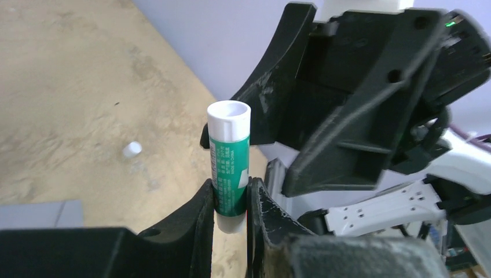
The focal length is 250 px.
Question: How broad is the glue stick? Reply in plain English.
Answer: The width across the glue stick works out to 0.7 inches.

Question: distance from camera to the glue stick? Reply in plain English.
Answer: In camera coordinates, the glue stick has a depth of 4.5 inches.

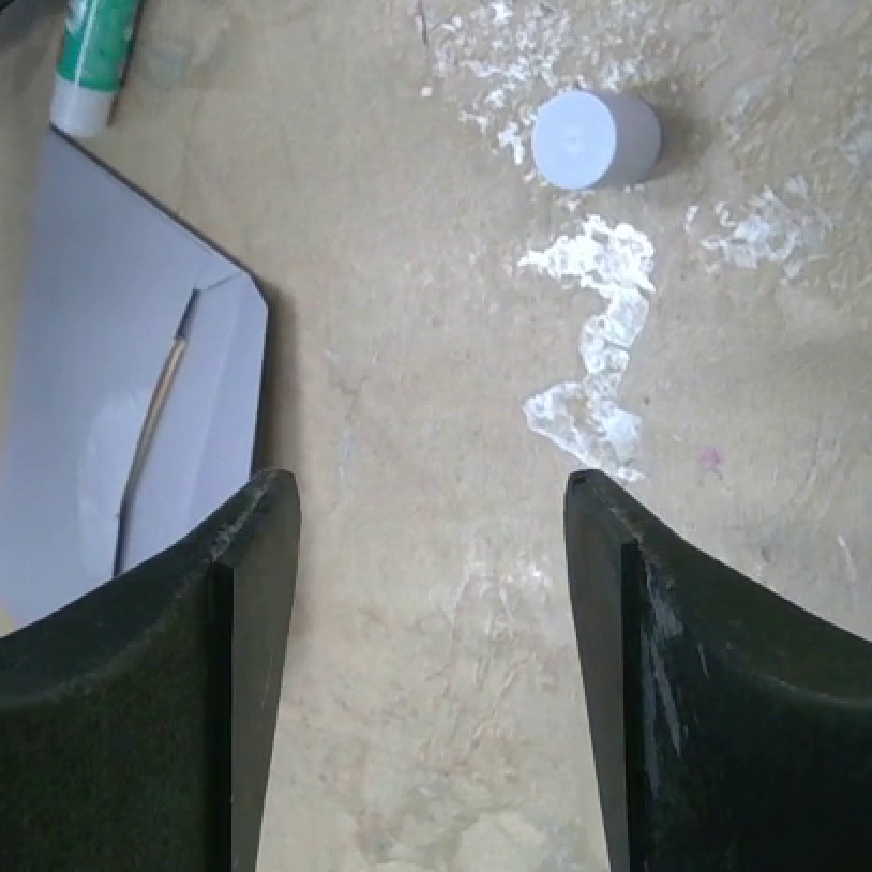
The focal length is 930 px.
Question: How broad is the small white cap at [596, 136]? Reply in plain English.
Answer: The width across the small white cap at [596, 136] works out to 0.7 inches.

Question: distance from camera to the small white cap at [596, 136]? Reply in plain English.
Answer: In camera coordinates, the small white cap at [596, 136] has a depth of 7.2 inches.

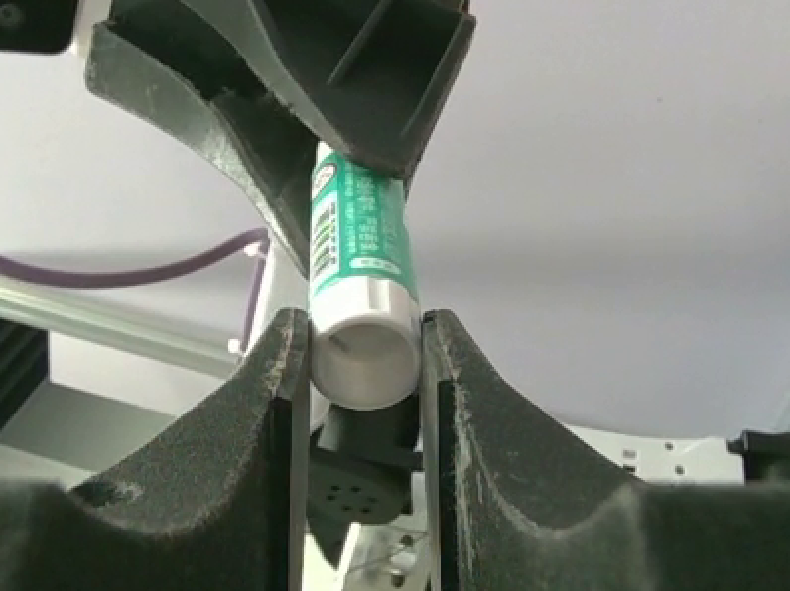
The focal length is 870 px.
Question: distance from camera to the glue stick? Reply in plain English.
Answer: In camera coordinates, the glue stick has a depth of 5.5 inches.

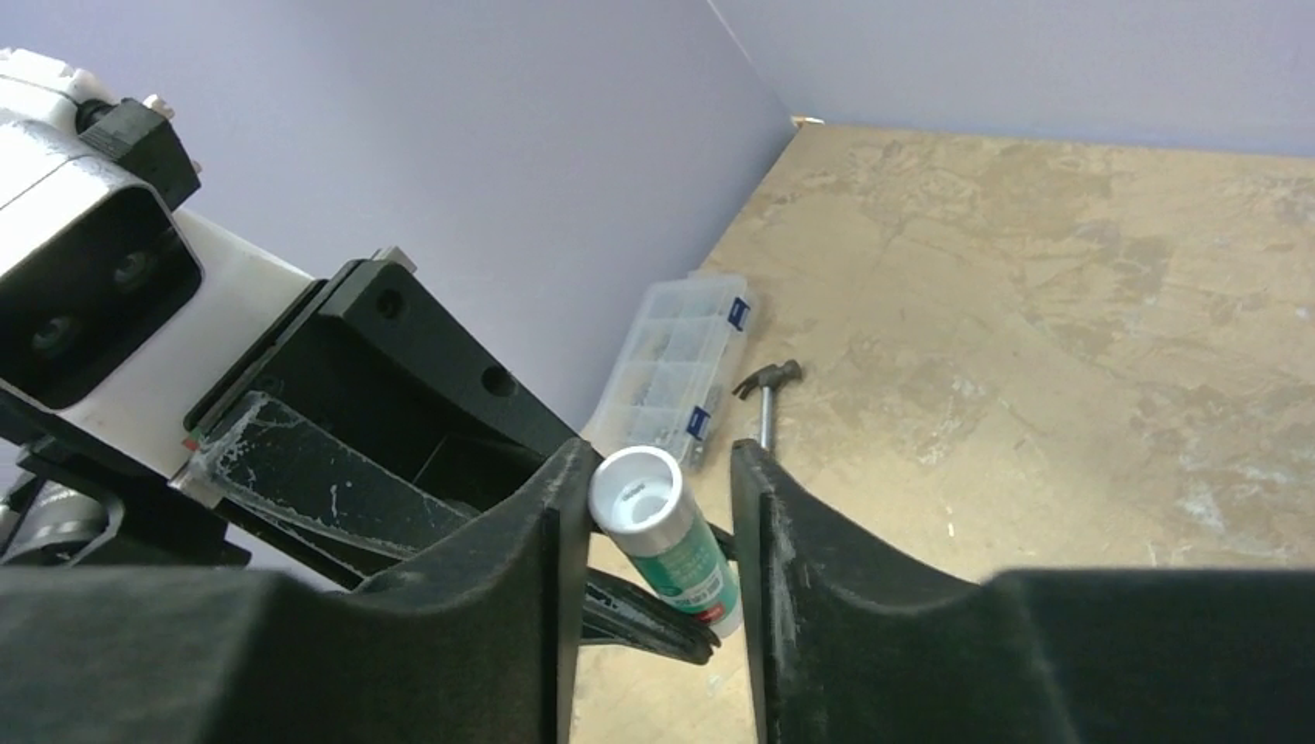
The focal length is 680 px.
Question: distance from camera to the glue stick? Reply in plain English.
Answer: In camera coordinates, the glue stick has a depth of 5.2 inches.

